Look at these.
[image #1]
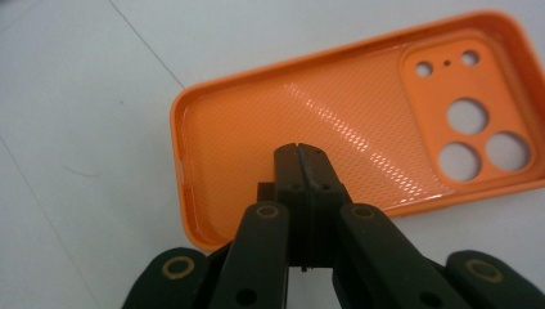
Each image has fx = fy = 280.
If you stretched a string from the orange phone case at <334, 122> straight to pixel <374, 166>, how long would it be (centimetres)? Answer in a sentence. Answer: Going straight from the orange phone case at <334, 122> to pixel <374, 166> covers 2.6 centimetres.
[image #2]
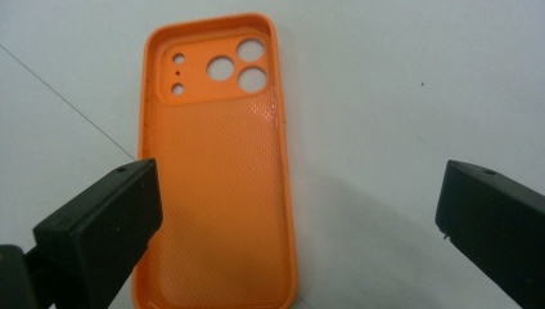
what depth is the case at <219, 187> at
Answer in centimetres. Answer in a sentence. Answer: The z-distance from the camera to the case at <219, 187> is 14.4 centimetres.
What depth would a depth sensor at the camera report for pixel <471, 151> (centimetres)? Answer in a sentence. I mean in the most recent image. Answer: The estimated depth of pixel <471, 151> from the camera is 13.6 centimetres.
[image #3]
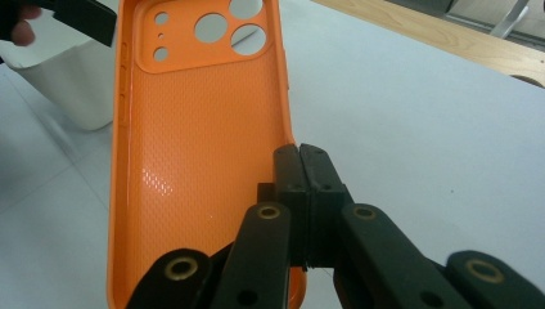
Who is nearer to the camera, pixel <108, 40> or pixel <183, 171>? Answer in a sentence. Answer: Of pixel <108, 40> and pixel <183, 171>, the camera is closer to pixel <183, 171>.
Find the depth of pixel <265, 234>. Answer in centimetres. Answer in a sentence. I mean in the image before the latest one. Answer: The range from the camera to pixel <265, 234> is 13.5 centimetres.
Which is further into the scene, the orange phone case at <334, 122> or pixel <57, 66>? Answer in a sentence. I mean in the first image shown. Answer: Of the two, the orange phone case at <334, 122> and pixel <57, 66>, the farther is pixel <57, 66>.
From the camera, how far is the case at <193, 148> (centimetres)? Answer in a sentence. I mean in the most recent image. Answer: From the lens, the case at <193, 148> is about 11.3 centimetres away.
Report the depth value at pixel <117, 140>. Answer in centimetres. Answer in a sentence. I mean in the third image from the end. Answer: The range from the camera to pixel <117, 140> is 14.0 centimetres.
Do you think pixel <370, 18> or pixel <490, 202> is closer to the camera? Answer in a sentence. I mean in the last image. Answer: Of the two, pixel <370, 18> and pixel <490, 202>, the one nearest the camera is pixel <490, 202>.
